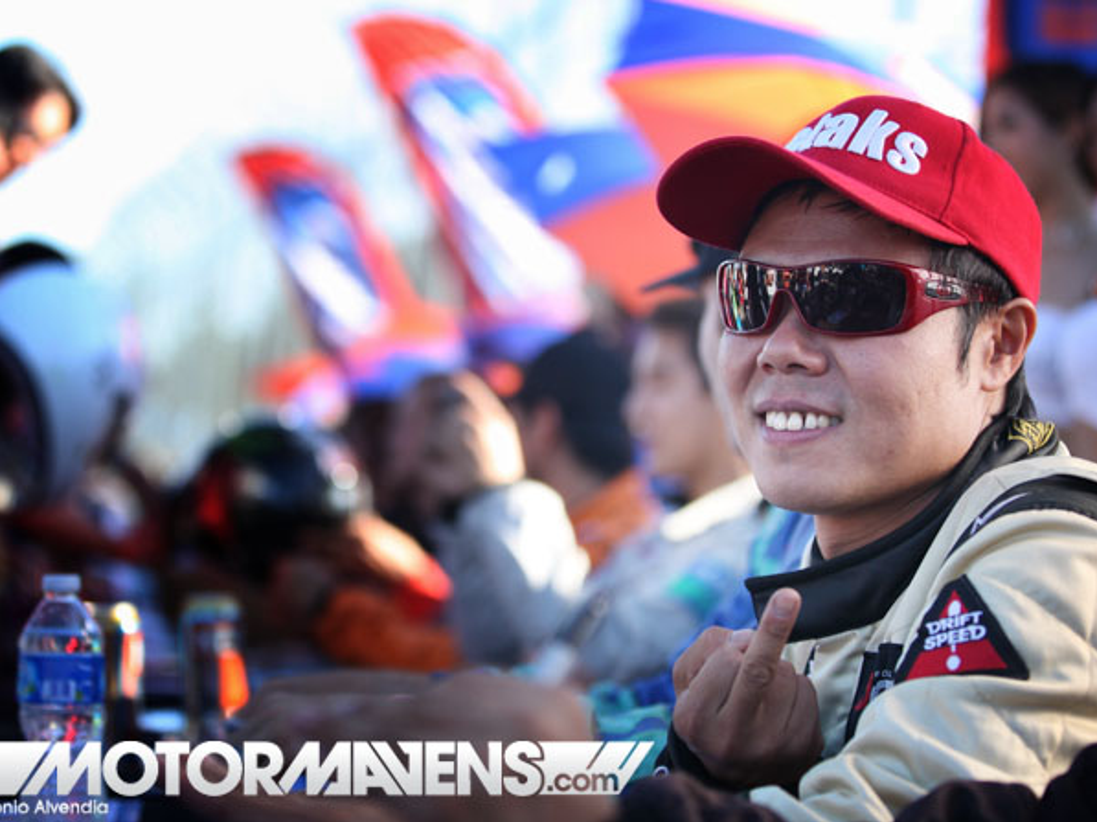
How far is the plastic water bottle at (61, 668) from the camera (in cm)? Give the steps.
Opposite edges: (61, 574), (61, 741)
True span ≈ 24.6 cm
Apparent span = 741 - 574 = 167 px
Focal length ≈ 1340 px
Distance from the camera = focal length · true span / apparent span = 1340 · 24.6 / 167 = 197.4 cm
